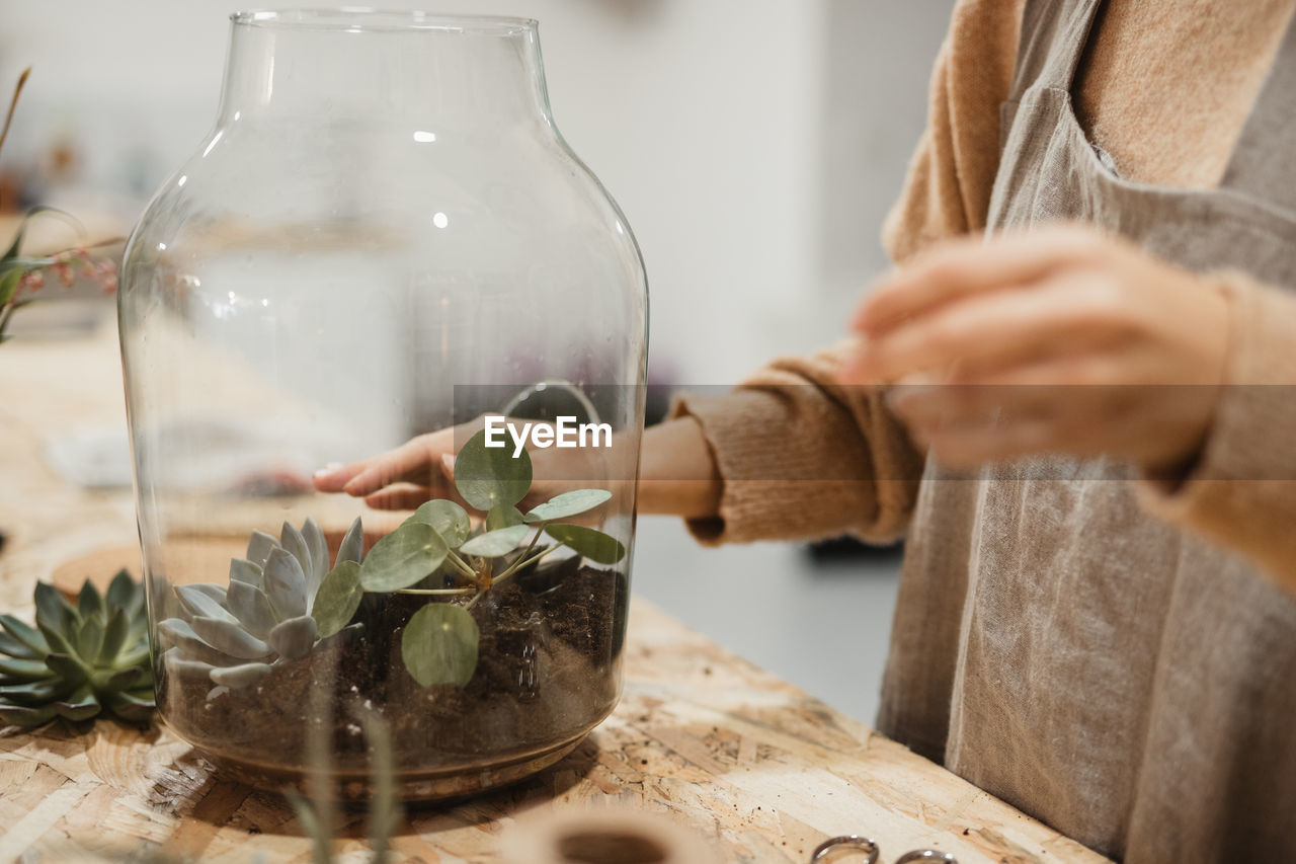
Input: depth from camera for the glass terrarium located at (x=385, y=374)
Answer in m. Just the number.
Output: 0.684
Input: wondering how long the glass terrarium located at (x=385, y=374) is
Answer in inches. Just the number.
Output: 13.4
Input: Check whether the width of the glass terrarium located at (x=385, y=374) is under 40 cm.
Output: yes
